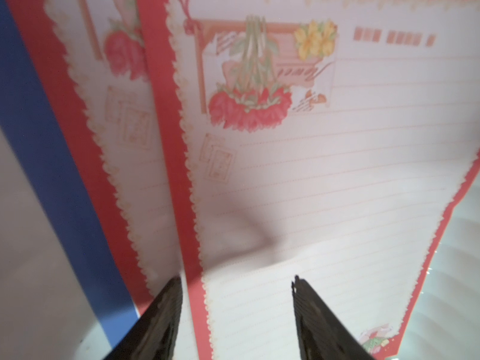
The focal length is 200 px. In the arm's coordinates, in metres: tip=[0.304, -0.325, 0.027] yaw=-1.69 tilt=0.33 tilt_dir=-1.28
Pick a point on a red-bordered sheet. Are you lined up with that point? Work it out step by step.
Red-bordered sheet: pixel (327, 108)
Going straight down, the gripper lands at: (230, 274)
Offset right in the picture: about 0.040 m
Offset up in the picture: about 0.076 m
Picture right, in the arm's axes = (cos(yaw), sin(yaw)) = (cos(-1.69), sin(-1.69)) = (-0.119, -0.993)
Picture up, in the arm's axes = (-sin(yaw), cos(yaw)) = (0.993, -0.119)
Move = offset right * picture right + offset up * picture up = 0.040 * (-0.119, -0.993) + 0.076 * (0.993, -0.119) = (0.071, -0.049) m
Target = tip + move = (0.304, -0.325) + (0.071, -0.049) = (0.375, -0.374) m
Length of the move = sqrt(0.071^2 + (-0.049)^2) = 0.086 m
Lined up (within 0.02 m)? 0.086 >= 0.02, so no
